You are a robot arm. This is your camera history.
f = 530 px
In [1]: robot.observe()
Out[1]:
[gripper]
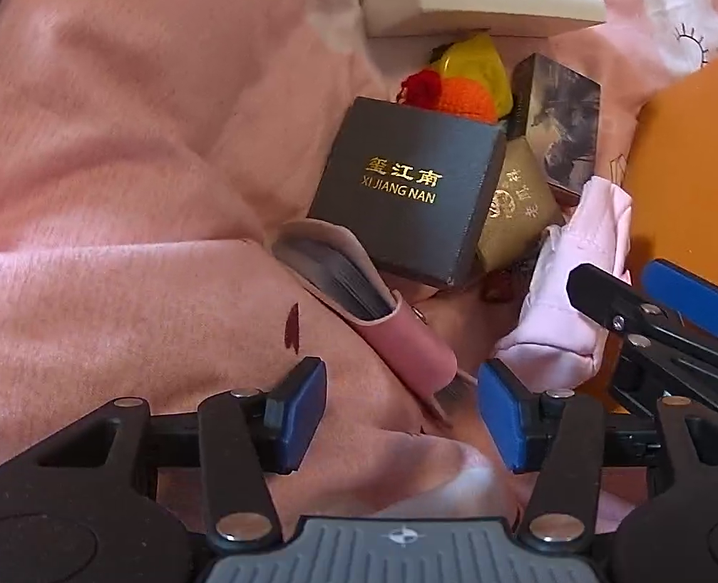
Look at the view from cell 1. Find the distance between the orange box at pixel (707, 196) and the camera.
24.6 cm

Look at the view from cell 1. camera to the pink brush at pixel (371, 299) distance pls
20.2 cm

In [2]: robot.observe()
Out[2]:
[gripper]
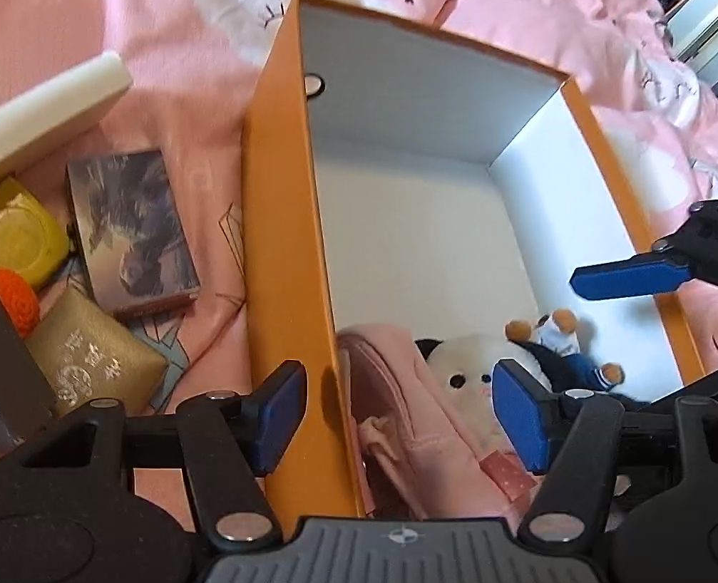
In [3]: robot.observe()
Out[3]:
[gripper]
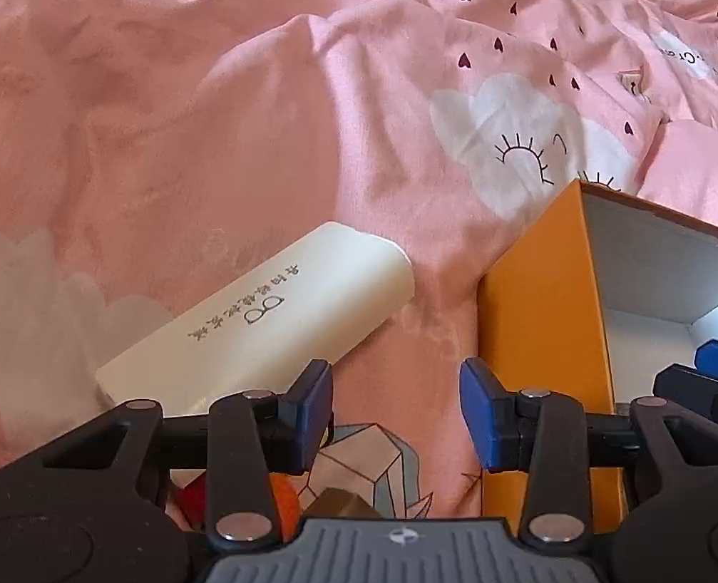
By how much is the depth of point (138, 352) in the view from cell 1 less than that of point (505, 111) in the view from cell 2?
26.2 cm

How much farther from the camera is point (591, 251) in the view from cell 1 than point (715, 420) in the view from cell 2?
14.7 cm

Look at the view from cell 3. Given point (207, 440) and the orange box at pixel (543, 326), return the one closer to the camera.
point (207, 440)

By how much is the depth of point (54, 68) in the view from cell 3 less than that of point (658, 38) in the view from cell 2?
66.1 cm

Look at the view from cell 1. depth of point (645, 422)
9.1 cm

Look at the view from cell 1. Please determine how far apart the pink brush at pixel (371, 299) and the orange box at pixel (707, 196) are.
20.0 cm

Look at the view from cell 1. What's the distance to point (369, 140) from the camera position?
23.9 cm

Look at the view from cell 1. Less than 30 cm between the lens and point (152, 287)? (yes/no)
yes

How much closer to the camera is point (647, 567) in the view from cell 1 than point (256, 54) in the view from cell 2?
31.3 cm

